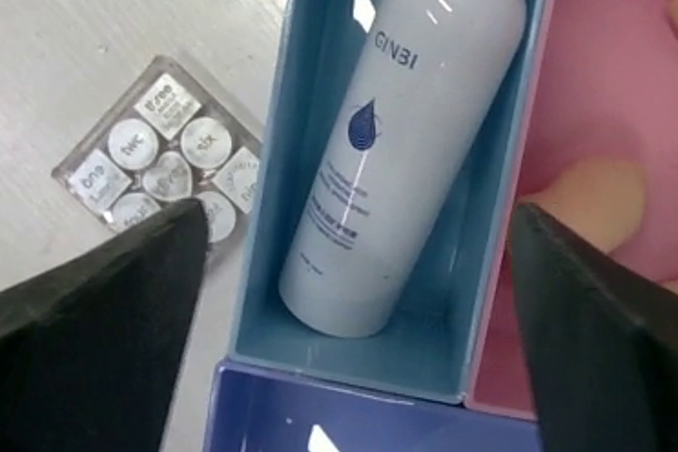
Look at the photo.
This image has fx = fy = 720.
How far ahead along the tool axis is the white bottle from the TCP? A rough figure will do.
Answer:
Roughly 0.06 m
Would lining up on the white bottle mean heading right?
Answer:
Yep
